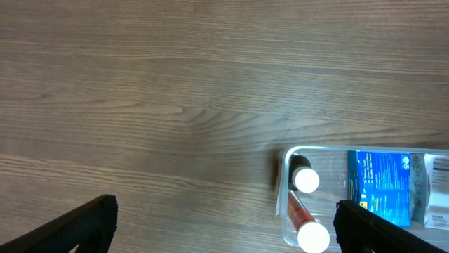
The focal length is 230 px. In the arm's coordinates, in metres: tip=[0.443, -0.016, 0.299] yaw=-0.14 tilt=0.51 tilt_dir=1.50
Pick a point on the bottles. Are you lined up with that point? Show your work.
Bottles: at (306, 180)
Where the gripper would land: (232, 156)
Offset right in the image ≈ 0.093 m
Offset up in the image ≈ -0.019 m
Image right, in the arm's axes = (cos(yaw), sin(yaw)) = (cos(-0.14), sin(-0.14)) = (0.990, -0.140)
Image up, in the arm's axes = (-sin(yaw), cos(yaw)) = (0.140, 0.990)
Move = offset right × image right + offset up × image up = 0.093 × (0.990, -0.140) + (-0.019) × (0.140, 0.990) = (0.089, -0.032) m
New position = tip + move = (0.443, -0.016) + (0.089, -0.032) = (0.532, -0.048) m
Distance to move = √(0.089² + (-0.032)²) = 0.095 m
Lined up (within 0.02 m)? 0.095 ≥ 0.02, so no
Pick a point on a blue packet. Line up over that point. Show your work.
Blue packet: at (382, 186)
Where the gripper would land: (232, 156)
Offset right in the image ≈ 0.232 m
Offset up in the image ≈ -0.040 m
Image right, in the arm's axes = (cos(yaw), sin(yaw)) = (cos(-0.14), sin(-0.14)) = (0.990, -0.140)
Image up, in the arm's axes = (-sin(yaw), cos(yaw)) = (0.140, 0.990)
Move = offset right × image right + offset up × image up = 0.232 × (0.990, -0.140) + (-0.040) × (0.140, 0.990) = (0.224, -0.072) m
New position = tip + move = (0.443, -0.016) + (0.224, -0.072) = (0.667, -0.088) m
Distance to move = √(0.224² + (-0.072)²) = 0.235 m
Already lined up (within 0.02 m)? 0.235 ≥ 0.02, so no
